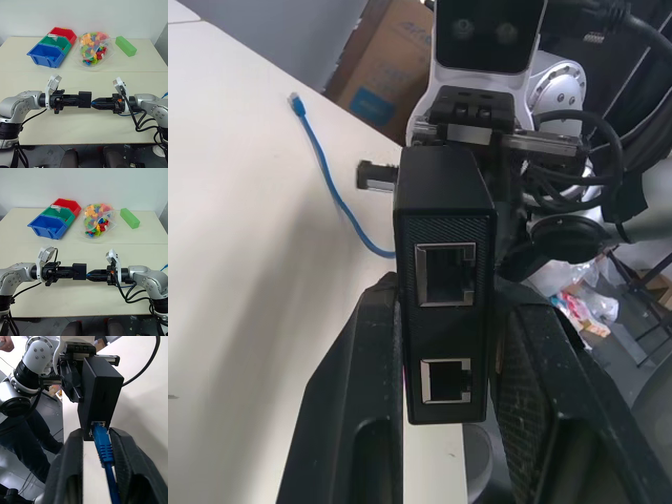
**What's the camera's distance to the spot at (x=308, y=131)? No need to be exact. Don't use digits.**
four hundred seventy-nine millimetres

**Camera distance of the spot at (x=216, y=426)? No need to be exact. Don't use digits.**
one hundred eighty-four millimetres

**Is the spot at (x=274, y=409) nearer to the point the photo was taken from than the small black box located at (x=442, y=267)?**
no

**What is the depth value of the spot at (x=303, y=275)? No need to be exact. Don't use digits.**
two hundred ninety-six millimetres

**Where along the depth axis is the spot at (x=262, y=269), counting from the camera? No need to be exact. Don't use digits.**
two hundred seventy-four millimetres

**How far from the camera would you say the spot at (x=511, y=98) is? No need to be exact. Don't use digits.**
one hundred seventy-five millimetres

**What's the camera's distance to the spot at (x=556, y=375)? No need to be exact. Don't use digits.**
sixty-two millimetres

